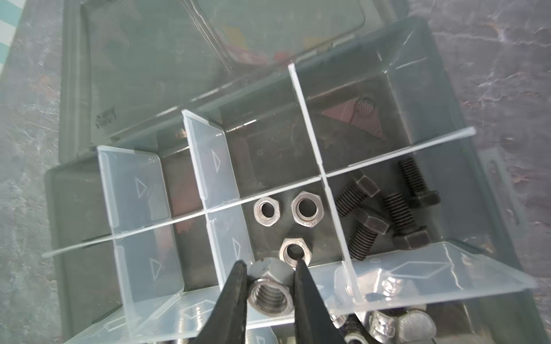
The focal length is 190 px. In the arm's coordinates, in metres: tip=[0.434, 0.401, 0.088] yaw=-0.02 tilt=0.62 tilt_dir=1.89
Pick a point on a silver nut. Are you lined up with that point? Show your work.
Silver nut: at (270, 290)
Going straight down, the gripper lands at: (268, 274)
Gap right in the picture ≈ 0.002 m
Gap up in the picture ≈ -0.005 m
Picture right, in the arm's axes = (cos(yaw), sin(yaw)) = (cos(-0.02), sin(-0.02)) = (1.000, -0.020)
Picture up, in the arm's axes = (-sin(yaw), cos(yaw)) = (0.020, 1.000)
Move = gap right × picture right + gap up × picture up = 0.002 × (1.000, -0.020) + (-0.005) × (0.020, 1.000) = (0.002, -0.005) m
Goal = tip + move = (0.434, 0.401) + (0.002, -0.005) = (0.436, 0.396) m
Distance to move = √(0.002² + (-0.005)²) = 0.005 m
Lined up (within 0.02 m)? 0.005 < 0.02, so yes
